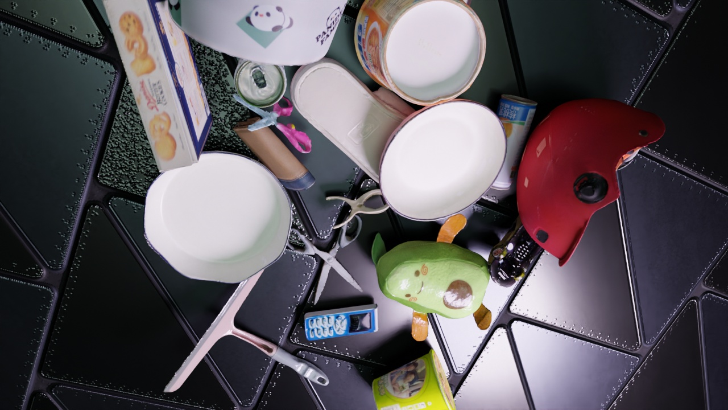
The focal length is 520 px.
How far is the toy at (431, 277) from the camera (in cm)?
83.9
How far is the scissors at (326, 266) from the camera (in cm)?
83.0
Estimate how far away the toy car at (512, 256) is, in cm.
84.5
